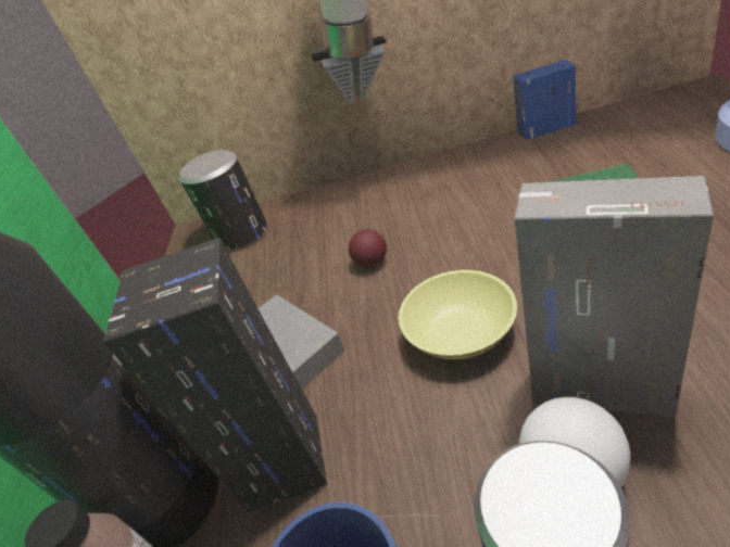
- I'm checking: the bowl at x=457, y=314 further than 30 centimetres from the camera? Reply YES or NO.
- YES.
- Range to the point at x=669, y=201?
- The point at x=669, y=201 appears at a camera distance of 27.6 centimetres.
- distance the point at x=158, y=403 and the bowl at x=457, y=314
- The straight-line distance between the point at x=158, y=403 and the bowl at x=457, y=314 is 27.8 centimetres.
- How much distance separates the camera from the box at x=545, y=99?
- The distance between the lens and the box at x=545, y=99 is 68.0 centimetres.
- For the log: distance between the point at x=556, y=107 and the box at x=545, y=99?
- Going straight from the point at x=556, y=107 to the box at x=545, y=99 covers 2.2 centimetres.
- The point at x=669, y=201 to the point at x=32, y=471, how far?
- Between the point at x=669, y=201 and the point at x=32, y=471, the distance is 39.3 centimetres.
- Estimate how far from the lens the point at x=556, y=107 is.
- Along the camera's viewing axis, the point at x=556, y=107 is 69.0 centimetres out.
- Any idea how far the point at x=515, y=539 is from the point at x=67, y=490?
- The straight-line distance between the point at x=515, y=539 and the point at x=67, y=490 is 27.1 centimetres.
